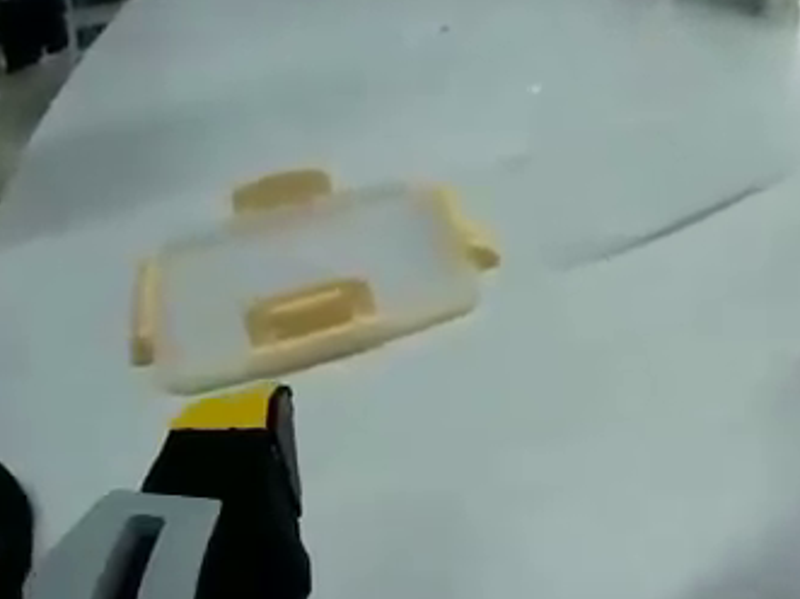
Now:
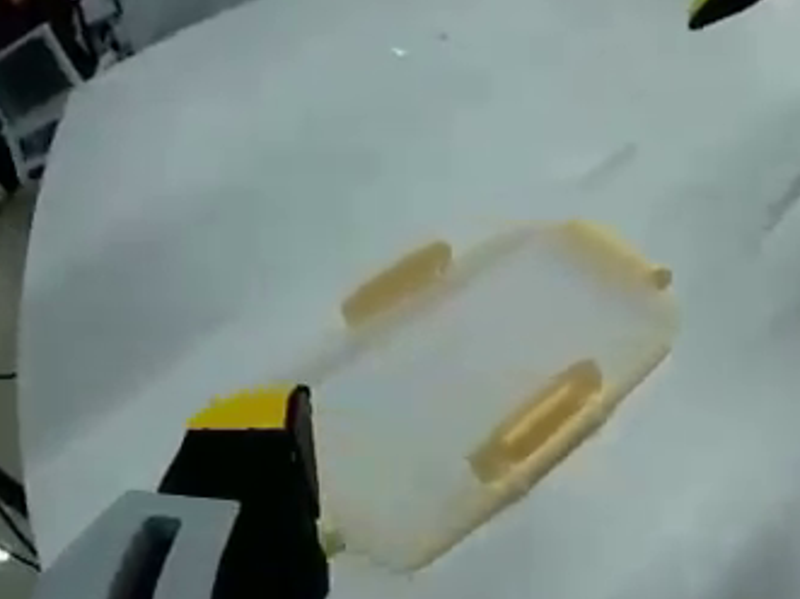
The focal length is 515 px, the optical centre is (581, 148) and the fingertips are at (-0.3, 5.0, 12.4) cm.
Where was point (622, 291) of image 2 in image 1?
[444, 255]
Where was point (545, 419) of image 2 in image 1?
[311, 311]
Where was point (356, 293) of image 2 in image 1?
[242, 188]
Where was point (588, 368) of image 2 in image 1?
[361, 286]
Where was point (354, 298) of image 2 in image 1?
[240, 191]
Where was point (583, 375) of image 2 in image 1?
[354, 289]
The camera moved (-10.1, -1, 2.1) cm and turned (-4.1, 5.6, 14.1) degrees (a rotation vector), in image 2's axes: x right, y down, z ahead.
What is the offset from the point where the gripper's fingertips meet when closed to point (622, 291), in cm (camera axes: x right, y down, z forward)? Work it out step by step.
Same point in image 1: (444, 255)
Lens distortion: small
Corrected for the turn = (444, 255) rotated by (4.1, -5.6, -14.1) degrees = (418, 257)
Parallax in x = 418 - 622 = -204 px
Pixels from centre = 418 - 581 = -163 px
Depth = (focal length × move right - pixels from centre × move ahead) / parallax = (515 × (-10.1) - (-163) × 2.1) / (-204) = (-5201.5 - (-342.3)) / (-204) = -4859.2 / (-204) = 23.8 cm
Right of the camera ≈ 1.9 cm
Down from the camera ≈ 6.8 cm
From the fingertips = (right, down, depth) - fingertips = (1.9, 6.8, 23.8) - (-0.3, 5.0, 12.4) = (2.2, 1.8, 11.4) cm
If I closed now, would that point be between the fingertips? no
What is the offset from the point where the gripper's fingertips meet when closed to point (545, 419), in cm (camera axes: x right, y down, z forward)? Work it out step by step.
Same point in image 1: (311, 311)
Lens distortion: too large to triangulate
Depth by eye ≈ 15.9 cm
Right of the camera ≈ -1.3 cm
Down from the camera ≈ 9.3 cm
From the fingertips = (right, down, depth) - fingertips = (-1.3, 9.3, 15.9) - (-0.3, 5.0, 12.4) = (-1.0, 4.3, 3.5) cm
If I closed now, would that point be between the fingertips? no
